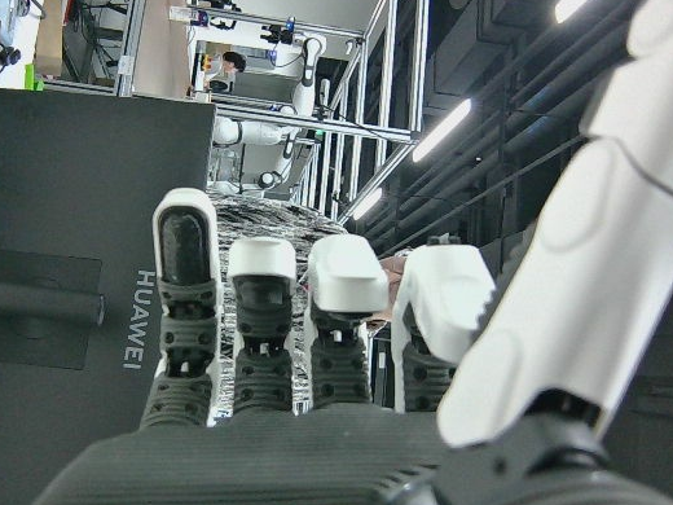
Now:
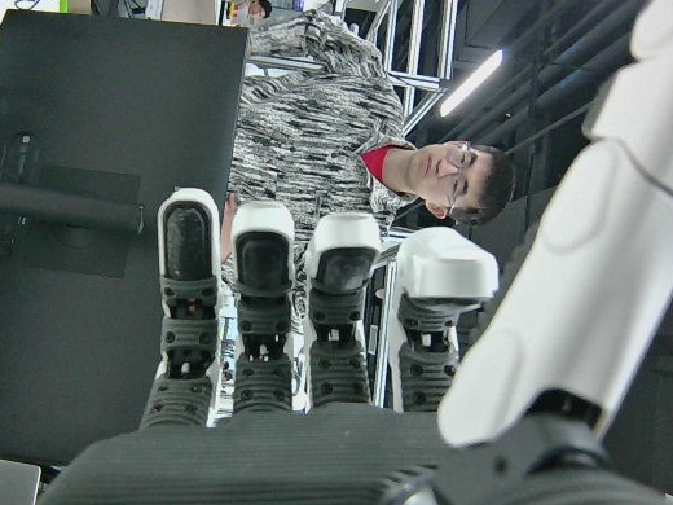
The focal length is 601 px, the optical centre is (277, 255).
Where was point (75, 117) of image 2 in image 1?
[33, 198]
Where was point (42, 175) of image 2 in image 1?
out of view
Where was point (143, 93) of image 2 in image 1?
[105, 172]
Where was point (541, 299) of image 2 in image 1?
on the gripper
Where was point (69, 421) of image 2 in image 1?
out of view
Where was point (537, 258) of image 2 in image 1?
on the gripper
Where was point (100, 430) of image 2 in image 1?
out of view
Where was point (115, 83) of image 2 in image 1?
[76, 162]
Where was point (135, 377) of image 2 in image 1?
hidden
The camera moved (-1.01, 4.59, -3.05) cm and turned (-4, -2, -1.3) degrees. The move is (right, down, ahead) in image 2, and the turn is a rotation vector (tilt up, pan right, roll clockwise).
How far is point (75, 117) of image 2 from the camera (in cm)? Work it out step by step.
Match in image 1: (33, 198)
Lens distortion: small
Without the rotation = (33, 198) rotated by (4, 2, 1.3) degrees = (57, 151)
Parallax in y = 151 - 117 = 34 px
Pixels from centre = 151 - 255 = -104 px
Depth = (focal length * move down - pixels from centre * move ahead) / parallax = (601 * 4.59 - (-104) * (-3.05)) / 34 = (2758.59 - 317.2) / 34 = 2441.39 / 34 = 71.8 cm
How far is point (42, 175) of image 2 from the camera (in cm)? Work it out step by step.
Match in image 1: out of view, so can't triangulate
Depth ≈ 70.6 cm
